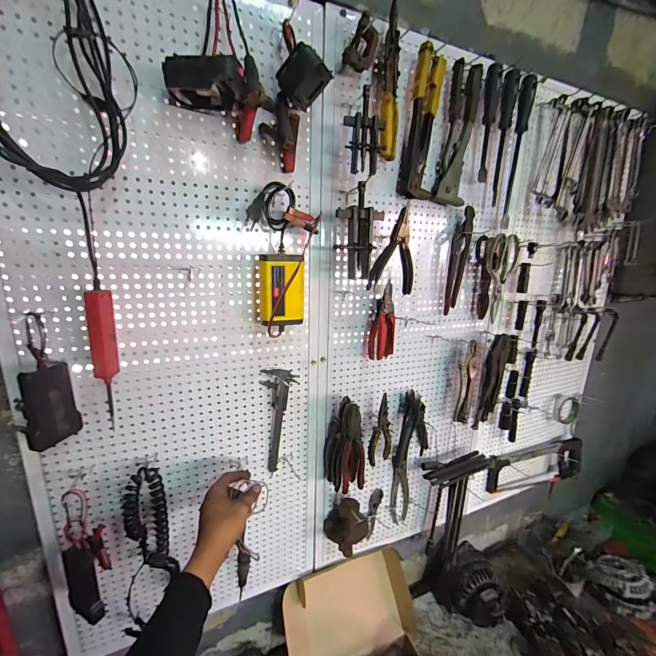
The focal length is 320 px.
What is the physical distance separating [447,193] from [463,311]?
293mm

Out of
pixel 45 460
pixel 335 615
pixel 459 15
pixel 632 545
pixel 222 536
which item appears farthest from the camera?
pixel 632 545

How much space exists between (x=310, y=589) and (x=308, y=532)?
0.654 feet

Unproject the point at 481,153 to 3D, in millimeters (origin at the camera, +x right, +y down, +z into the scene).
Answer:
(343, -391, 712)

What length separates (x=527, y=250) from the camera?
81.7cm

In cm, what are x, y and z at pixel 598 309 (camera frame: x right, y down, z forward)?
(88.8, -6.0, 104.5)

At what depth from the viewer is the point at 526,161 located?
2.575 feet

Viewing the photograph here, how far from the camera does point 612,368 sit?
138.1cm

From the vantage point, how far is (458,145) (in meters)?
0.664

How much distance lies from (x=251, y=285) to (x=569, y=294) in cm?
87.7

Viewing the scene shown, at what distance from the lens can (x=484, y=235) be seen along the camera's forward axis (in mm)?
760

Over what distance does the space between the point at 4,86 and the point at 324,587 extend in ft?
3.823

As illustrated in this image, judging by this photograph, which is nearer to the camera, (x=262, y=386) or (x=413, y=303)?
(x=262, y=386)

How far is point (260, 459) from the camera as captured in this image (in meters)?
0.673

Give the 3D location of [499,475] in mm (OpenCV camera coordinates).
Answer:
(553, 477, 1026)

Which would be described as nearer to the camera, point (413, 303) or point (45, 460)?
point (45, 460)

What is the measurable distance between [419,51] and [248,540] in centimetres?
105.1

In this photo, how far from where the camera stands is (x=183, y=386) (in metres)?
0.577

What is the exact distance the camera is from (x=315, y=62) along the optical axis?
46.1 cm

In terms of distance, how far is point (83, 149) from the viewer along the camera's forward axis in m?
0.456

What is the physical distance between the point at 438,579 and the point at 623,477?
1.047 metres

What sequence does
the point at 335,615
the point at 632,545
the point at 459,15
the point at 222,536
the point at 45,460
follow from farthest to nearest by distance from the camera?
1. the point at 632,545
2. the point at 335,615
3. the point at 459,15
4. the point at 45,460
5. the point at 222,536
